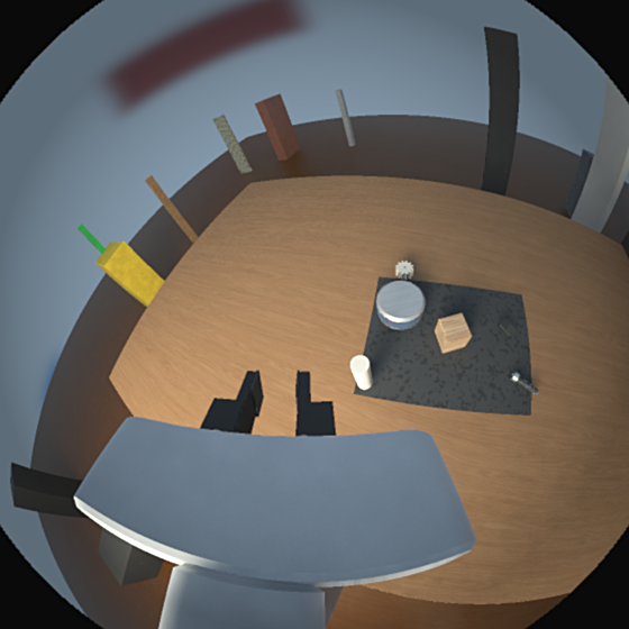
Depth reading at the gear at (404, 270) (cm)? Reply in plain English. -> 42.5 centimetres, roughly.
Does the can at (400, 304) lie beyond 60 centimetres of the camera? True or false? -> False
From the camera's point of view, how much farther is the spot at (456, 164) than the spot at (464, 354) (cm)? Reply in plain English. -> Roughly 133.7 centimetres.
Please give distance of the bolt at (523, 382) from the spot at (246, 368). Measure in cm. Reply in plain English. -> I'd say 49.8 centimetres.
